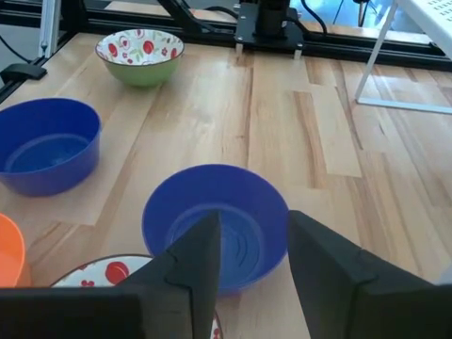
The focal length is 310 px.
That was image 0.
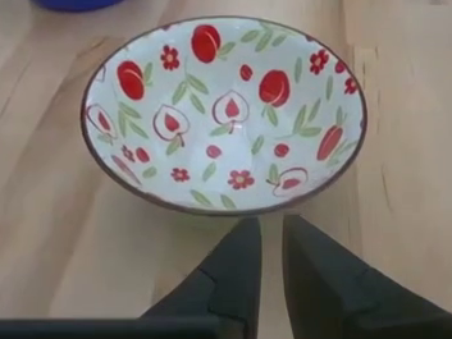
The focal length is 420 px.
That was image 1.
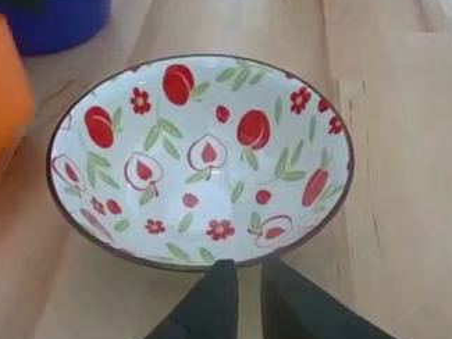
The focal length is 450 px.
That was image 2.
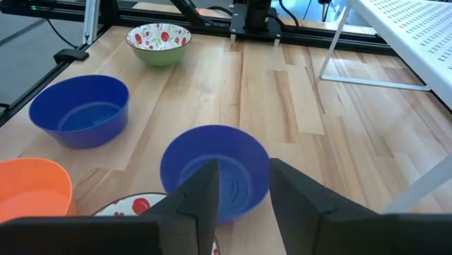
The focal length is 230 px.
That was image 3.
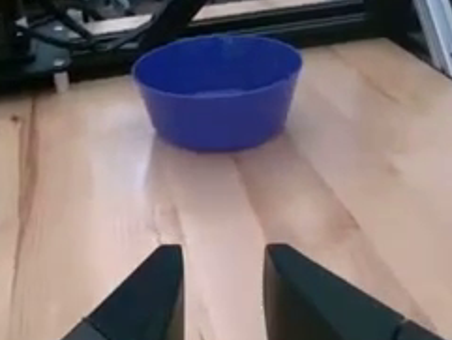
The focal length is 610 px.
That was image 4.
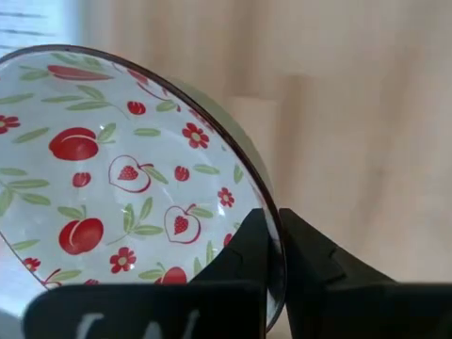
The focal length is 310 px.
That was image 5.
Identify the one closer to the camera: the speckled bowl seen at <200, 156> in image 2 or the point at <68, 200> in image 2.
the point at <68, 200> in image 2
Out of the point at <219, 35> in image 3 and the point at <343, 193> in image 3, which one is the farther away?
the point at <219, 35> in image 3
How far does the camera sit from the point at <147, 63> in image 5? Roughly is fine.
roughly 309 mm
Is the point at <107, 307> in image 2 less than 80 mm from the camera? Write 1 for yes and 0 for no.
0
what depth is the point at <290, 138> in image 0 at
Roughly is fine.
roughly 393 mm
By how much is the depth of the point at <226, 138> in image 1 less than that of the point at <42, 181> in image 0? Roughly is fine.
56 mm
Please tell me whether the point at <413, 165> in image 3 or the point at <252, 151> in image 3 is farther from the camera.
the point at <413, 165> in image 3
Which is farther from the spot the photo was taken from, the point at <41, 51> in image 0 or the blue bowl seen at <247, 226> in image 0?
the point at <41, 51> in image 0
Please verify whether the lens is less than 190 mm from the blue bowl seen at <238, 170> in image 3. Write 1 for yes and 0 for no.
0
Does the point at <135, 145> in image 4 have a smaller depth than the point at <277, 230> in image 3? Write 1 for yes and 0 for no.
0
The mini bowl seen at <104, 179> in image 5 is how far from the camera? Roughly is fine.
roughly 147 mm
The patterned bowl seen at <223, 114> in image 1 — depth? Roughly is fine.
roughly 229 mm
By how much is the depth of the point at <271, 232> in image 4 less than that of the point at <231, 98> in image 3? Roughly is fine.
66 mm
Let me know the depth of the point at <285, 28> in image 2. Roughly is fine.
roughly 348 mm
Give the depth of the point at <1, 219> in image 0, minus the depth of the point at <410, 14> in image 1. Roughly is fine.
-84 mm
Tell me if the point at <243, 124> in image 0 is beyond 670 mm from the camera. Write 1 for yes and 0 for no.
0
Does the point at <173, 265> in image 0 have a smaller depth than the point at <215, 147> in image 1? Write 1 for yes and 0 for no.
1
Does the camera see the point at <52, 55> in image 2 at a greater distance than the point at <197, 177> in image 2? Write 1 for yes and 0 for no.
1
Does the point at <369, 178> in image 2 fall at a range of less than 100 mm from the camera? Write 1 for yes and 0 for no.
0
